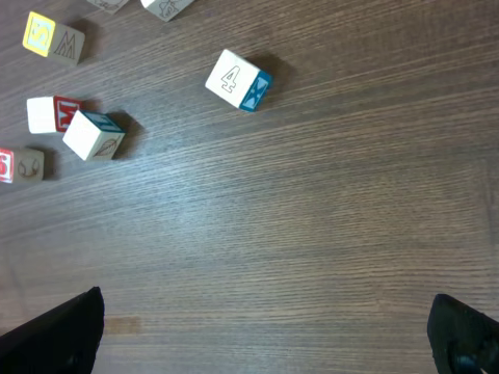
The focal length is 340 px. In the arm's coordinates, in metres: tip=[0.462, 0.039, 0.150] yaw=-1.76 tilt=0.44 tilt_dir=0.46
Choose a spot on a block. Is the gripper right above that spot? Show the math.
Block: pixel (238, 82)
Spot straight below the gripper: (327, 216)
Gap right in the picture ~ -0.058 m
Gap up in the picture ~ 0.094 m
Picture right, in the arm's axes = (cos(yaw), sin(yaw)) = (cos(-1.76), sin(-1.76)) = (-0.188, -0.982)
Picture up, in the arm's axes = (-sin(yaw), cos(yaw)) = (0.982, -0.188)
Move = gap right * picture right + gap up * picture up = -0.058 * (-0.188, -0.982) + 0.094 * (0.982, -0.188) = (0.103, 0.039) m
Target = tip + move = (0.462, 0.039) + (0.103, 0.039) = (0.565, 0.078) m
Distance to move = sqrt(0.103**2 + 0.039**2) = 0.110 m
Lined up (within 0.02 m)? 0.110 >= 0.02, so no
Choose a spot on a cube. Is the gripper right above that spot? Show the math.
Cube: pixel (53, 39)
Spot straight below the gripper: (327, 216)
Gap right in the picture ~ -0.222 m
Gap up in the picture ~ 0.140 m
Picture right, in the arm's axes = (cos(yaw), sin(yaw)) = (cos(-1.76), sin(-1.76)) = (-0.188, -0.982)
Picture up, in the arm's axes = (-sin(yaw), cos(yaw)) = (0.982, -0.188)
Move = gap right * picture right + gap up * picture up = -0.222 * (-0.188, -0.982) + 0.140 * (0.982, -0.188) = (0.179, 0.192) m
Target = tip + move = (0.462, 0.039) + (0.179, 0.192) = (0.641, 0.231) m
Distance to move = sqrt(0.179**2 + 0.192**2) = 0.262 m
Lined up (within 0.02 m)? 0.262 >= 0.02, so no
